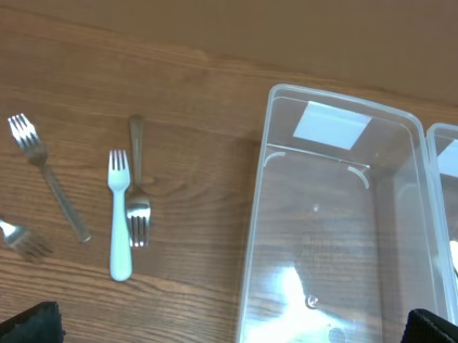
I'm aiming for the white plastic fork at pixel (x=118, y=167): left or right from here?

left

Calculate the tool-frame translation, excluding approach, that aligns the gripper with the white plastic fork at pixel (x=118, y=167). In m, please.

0.140 metres left, 0.084 metres down

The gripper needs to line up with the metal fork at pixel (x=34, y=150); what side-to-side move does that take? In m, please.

0.242 metres left

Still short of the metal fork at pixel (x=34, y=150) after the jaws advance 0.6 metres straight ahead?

nope

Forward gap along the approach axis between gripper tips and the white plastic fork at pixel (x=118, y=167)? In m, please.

around 0.326 metres

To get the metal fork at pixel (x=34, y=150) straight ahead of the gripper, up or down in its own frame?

down

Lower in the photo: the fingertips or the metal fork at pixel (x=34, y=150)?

the fingertips

